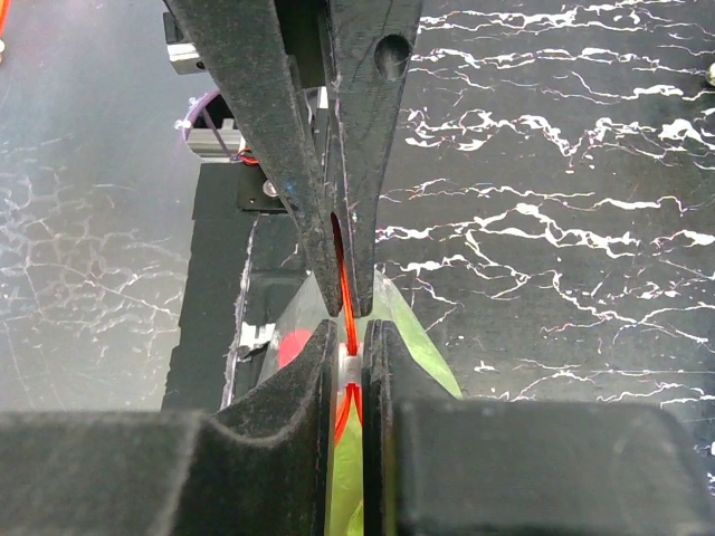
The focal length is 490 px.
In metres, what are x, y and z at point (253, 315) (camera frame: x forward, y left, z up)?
(0.429, 0.091, -0.042)

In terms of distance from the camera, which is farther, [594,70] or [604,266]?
[594,70]

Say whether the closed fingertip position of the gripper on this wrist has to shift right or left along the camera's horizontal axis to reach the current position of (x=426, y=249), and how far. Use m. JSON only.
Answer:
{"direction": "right", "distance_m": 0.064}

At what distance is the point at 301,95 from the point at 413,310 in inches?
12.75

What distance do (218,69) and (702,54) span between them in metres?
0.621

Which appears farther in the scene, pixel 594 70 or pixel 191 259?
pixel 594 70

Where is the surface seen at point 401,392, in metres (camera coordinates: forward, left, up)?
(0.086, -0.008, -0.022)

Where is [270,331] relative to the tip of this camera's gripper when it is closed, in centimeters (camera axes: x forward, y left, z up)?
(27.3, 7.4, -3.6)

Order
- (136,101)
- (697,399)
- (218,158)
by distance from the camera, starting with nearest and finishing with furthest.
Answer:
(697,399) → (218,158) → (136,101)

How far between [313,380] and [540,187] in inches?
16.78

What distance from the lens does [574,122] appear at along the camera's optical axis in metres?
0.492

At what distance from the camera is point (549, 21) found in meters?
0.549

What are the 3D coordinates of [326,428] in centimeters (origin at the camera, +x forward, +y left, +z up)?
(10.7, 0.7, -3.5)

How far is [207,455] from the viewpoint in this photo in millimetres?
42

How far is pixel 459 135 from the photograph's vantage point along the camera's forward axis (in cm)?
49.3

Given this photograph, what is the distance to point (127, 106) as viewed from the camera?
532 mm

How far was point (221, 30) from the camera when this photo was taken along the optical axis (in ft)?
0.317

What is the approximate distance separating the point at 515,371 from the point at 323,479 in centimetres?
33.0

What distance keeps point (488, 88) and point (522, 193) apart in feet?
0.438

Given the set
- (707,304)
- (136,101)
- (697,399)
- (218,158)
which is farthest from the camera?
(136,101)

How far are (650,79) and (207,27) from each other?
564mm

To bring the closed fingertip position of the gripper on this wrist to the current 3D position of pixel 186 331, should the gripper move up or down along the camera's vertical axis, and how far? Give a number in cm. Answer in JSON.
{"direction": "down", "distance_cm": 3.6}

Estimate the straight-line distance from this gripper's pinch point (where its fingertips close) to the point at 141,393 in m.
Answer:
0.326

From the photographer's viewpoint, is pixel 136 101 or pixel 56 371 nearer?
pixel 56 371

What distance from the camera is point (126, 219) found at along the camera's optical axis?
477 millimetres

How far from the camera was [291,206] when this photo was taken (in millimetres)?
128

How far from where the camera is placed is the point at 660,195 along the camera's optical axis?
45.3 centimetres
